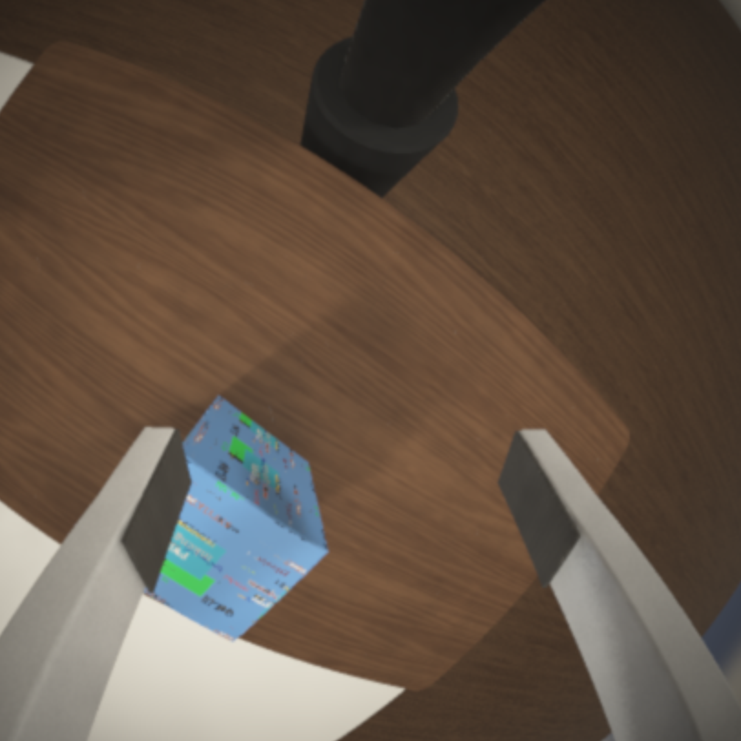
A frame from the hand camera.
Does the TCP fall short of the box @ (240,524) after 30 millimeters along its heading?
no
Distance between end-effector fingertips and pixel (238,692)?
roughly 321 millimeters
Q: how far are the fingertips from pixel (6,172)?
roughly 284 millimeters
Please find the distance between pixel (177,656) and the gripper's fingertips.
roughly 289 millimeters
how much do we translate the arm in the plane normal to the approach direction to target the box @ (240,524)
38 millimeters to the left and 43 millimeters down
